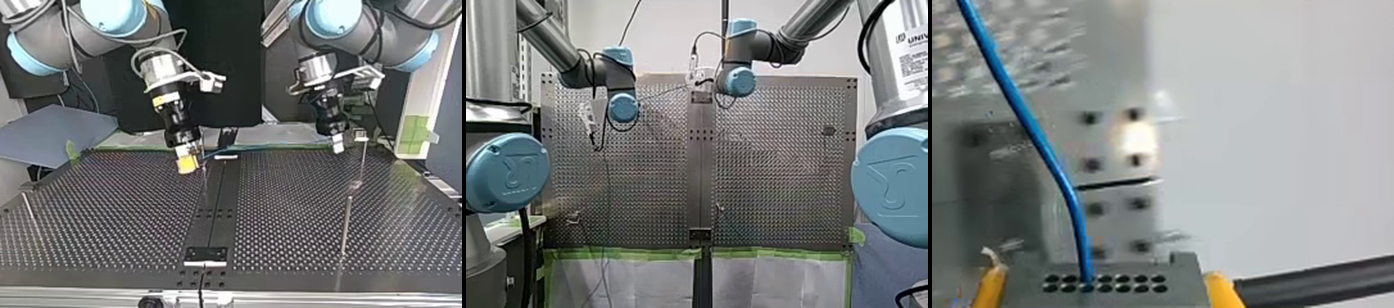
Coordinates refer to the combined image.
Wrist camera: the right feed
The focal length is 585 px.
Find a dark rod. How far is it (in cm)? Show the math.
Pixel: (1361, 271)
Opposite edges: (1370, 259), (1375, 292)
Span in the image = sqrt((1375 - 1370)^2 + (292 - 259)^2) = 33 px
Actual span ≈ 2.6 cm
Depth = focal length * actual span / span in the image = 585 * 2.6 / 33 = 46.1 cm
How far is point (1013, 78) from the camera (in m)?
0.37
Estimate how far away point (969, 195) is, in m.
0.37
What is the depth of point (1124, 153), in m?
0.39
